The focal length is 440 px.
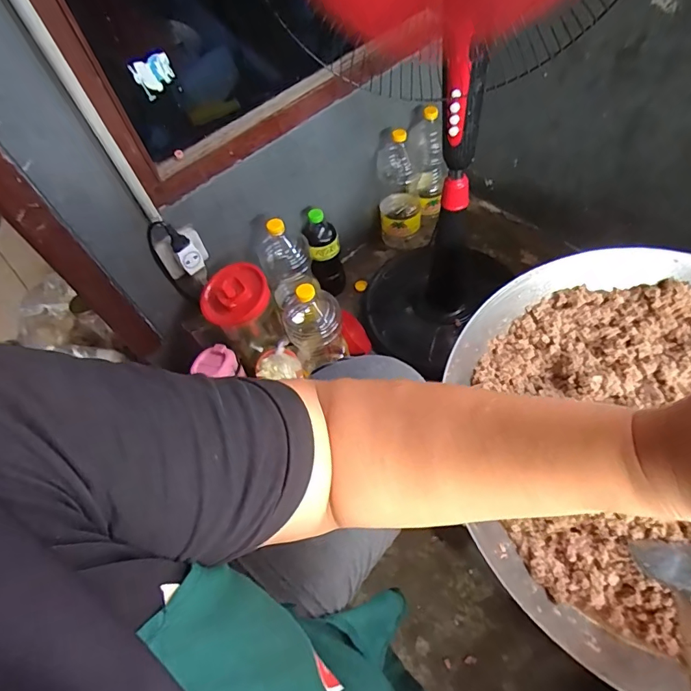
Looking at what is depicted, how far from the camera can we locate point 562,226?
3.516ft

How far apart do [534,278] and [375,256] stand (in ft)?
1.70

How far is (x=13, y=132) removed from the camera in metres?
0.55

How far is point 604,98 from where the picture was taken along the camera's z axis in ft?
2.80

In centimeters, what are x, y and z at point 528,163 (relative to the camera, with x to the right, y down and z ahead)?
(44.2, -43.9, 104.9)

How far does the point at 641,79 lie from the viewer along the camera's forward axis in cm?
78.1

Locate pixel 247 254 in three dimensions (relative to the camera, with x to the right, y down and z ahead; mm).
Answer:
(-189, -178, 876)

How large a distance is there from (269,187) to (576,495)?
0.76 m

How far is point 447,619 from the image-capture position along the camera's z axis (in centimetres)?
71.9

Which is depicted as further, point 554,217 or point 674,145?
point 554,217

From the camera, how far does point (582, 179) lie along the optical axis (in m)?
0.99

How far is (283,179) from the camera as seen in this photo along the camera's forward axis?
0.84m

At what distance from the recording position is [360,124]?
91.7 centimetres

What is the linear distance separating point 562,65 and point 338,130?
1.528 ft

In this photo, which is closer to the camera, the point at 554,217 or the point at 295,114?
the point at 295,114

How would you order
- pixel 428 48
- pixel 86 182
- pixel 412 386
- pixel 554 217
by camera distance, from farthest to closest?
pixel 554 217, pixel 428 48, pixel 86 182, pixel 412 386

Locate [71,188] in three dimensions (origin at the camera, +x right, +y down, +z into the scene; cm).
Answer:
(-37.8, -21.8, 63.3)

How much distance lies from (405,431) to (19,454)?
0.17 metres

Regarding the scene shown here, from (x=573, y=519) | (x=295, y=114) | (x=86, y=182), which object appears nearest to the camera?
(x=573, y=519)

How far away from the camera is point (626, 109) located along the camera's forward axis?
32.61 inches

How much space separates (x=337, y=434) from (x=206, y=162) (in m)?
0.62

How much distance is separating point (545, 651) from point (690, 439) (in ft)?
2.28
